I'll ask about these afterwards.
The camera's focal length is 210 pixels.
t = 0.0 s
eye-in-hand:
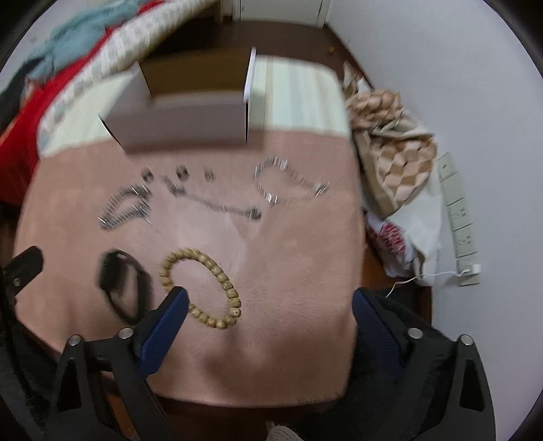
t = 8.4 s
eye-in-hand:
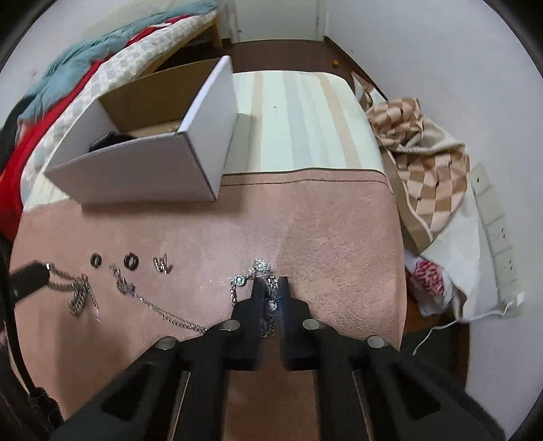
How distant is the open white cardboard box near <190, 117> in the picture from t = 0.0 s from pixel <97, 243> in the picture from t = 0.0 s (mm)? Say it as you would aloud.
one hundred eighty-three millimetres
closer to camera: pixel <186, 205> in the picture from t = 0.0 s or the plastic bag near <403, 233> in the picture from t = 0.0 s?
pixel <186, 205> in the picture from t = 0.0 s
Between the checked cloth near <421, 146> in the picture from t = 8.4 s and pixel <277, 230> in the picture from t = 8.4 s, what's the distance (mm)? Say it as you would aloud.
five hundred seventy-seven millimetres
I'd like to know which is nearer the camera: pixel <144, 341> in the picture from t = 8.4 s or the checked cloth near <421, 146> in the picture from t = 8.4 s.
pixel <144, 341> in the picture from t = 8.4 s
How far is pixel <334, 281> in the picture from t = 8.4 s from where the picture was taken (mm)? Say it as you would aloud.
one hundred twenty-eight millimetres
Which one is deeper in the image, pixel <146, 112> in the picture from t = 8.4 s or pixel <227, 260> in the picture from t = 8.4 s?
pixel <146, 112> in the picture from t = 8.4 s
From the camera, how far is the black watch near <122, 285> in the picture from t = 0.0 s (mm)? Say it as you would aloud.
one hundred seventy-seven millimetres
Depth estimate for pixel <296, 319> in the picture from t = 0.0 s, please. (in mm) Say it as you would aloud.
one hundred eighty-eight millimetres
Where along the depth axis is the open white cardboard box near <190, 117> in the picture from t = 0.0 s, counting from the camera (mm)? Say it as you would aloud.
one hundred ninety-eight millimetres
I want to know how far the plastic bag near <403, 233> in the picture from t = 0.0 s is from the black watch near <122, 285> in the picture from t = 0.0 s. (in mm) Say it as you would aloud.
six hundred twenty-seven millimetres
